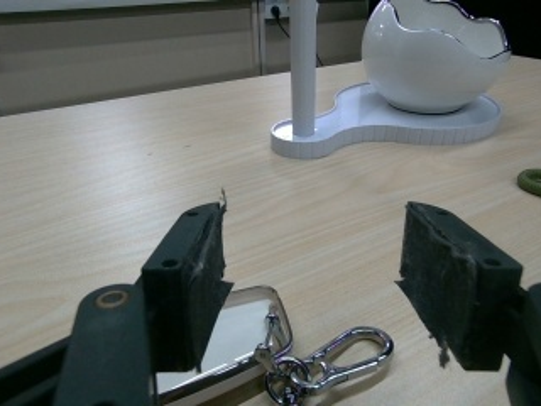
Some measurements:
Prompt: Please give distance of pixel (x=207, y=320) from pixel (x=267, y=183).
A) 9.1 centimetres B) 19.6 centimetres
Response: B) 19.6 centimetres

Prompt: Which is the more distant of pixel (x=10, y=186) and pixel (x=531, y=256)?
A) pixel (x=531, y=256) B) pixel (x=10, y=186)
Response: B) pixel (x=10, y=186)

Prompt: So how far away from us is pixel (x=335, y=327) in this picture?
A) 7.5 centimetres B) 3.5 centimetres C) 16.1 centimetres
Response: C) 16.1 centimetres

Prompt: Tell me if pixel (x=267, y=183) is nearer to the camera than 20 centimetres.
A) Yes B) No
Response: B) No

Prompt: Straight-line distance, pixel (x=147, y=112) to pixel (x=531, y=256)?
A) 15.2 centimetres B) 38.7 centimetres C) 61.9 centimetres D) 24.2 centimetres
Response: B) 38.7 centimetres

